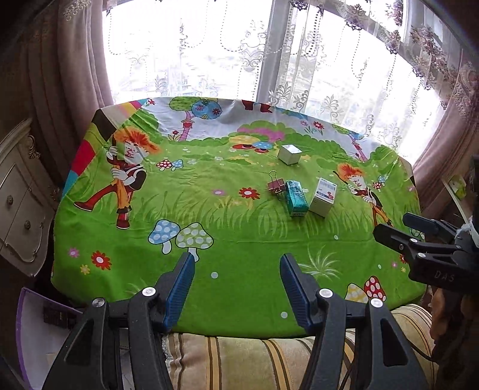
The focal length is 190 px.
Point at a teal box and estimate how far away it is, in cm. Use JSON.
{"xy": [296, 202], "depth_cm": 31.9}
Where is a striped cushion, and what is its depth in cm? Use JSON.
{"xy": [198, 362], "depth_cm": 14.4}
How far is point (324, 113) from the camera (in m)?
0.588
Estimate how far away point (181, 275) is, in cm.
9.1
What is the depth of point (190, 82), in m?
0.538
